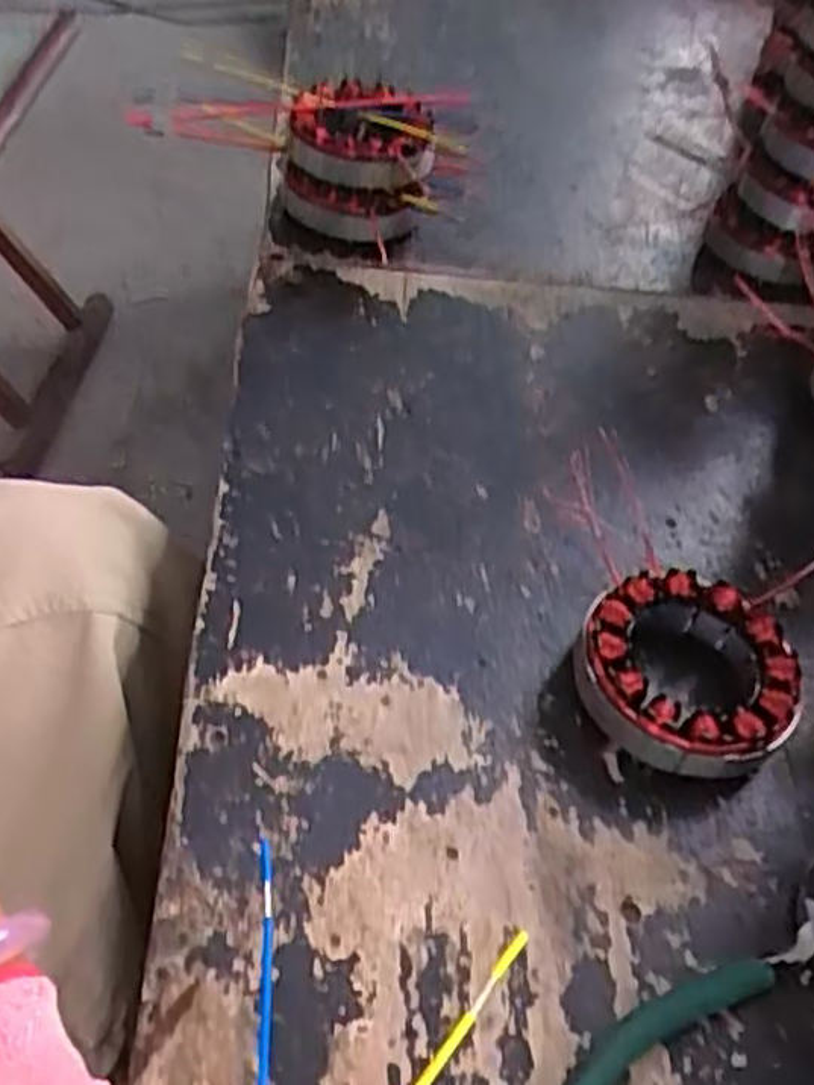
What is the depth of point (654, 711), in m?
0.403
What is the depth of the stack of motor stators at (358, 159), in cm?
65.2
